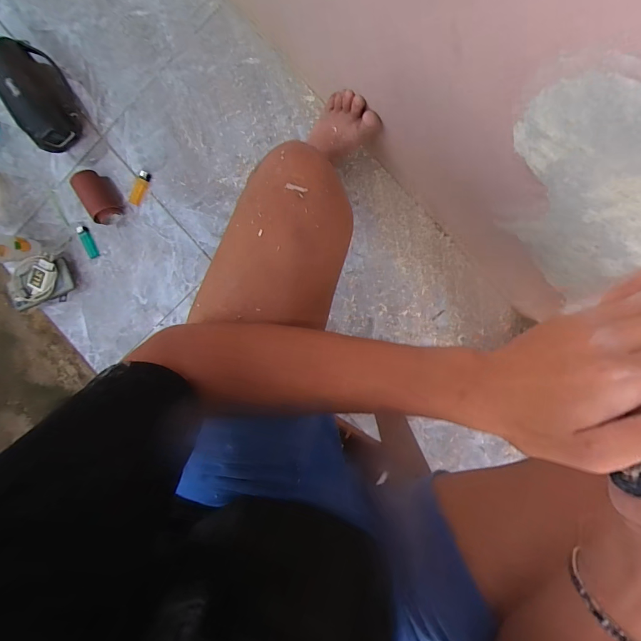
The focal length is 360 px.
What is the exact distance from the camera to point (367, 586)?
340 millimetres

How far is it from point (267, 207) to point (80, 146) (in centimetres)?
79.2

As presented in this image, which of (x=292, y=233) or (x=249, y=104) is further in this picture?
(x=249, y=104)

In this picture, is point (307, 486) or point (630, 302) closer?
point (630, 302)

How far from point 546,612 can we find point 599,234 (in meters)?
0.335

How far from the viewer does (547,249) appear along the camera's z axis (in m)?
0.485

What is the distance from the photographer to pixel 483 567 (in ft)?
1.133

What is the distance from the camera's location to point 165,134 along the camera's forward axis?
76.2cm

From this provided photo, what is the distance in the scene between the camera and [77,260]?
819mm

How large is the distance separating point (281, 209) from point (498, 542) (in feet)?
1.126

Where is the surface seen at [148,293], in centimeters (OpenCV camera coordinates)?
(-40.5, -6.4, 81.6)

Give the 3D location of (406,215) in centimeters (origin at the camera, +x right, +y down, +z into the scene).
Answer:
(17.9, -22.1, 75.5)

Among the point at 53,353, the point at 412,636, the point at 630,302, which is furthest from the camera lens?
the point at 53,353

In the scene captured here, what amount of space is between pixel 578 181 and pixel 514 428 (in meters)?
0.249

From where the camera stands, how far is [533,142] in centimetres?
34.4

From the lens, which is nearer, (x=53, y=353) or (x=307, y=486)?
(x=307, y=486)

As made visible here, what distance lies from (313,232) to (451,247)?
0.551 m

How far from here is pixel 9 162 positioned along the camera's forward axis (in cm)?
79.7

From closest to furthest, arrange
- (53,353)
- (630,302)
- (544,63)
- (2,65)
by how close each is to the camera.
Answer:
(630,302), (544,63), (2,65), (53,353)

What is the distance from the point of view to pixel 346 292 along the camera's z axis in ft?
2.570

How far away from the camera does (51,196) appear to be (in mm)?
800

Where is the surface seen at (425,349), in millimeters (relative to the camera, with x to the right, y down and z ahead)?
(80, 22, 284)

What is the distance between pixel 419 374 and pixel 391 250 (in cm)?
53.9
